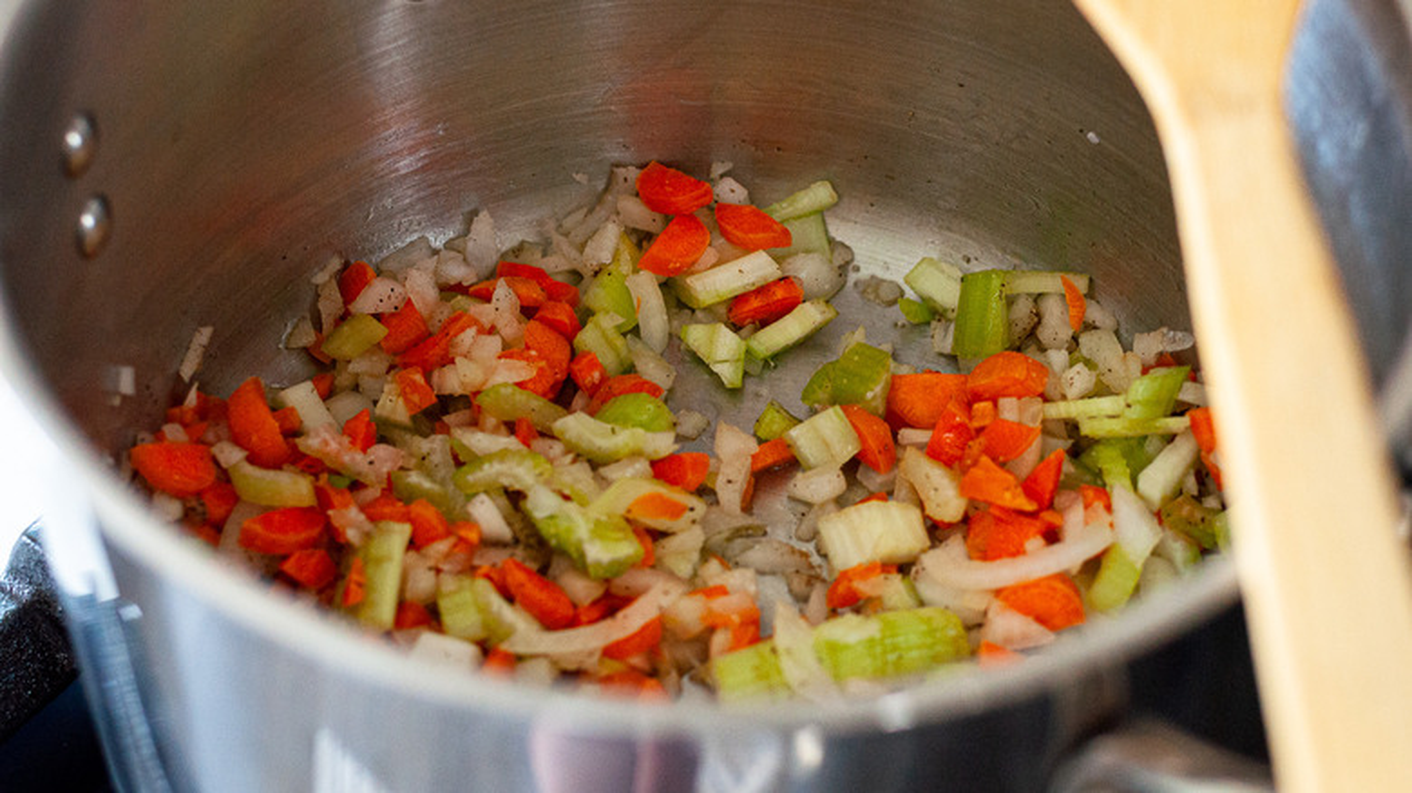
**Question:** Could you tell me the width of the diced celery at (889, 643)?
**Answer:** 0.011 metres

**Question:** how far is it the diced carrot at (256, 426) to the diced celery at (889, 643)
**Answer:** 0.126 metres

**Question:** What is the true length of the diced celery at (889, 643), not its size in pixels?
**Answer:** 0.026 metres

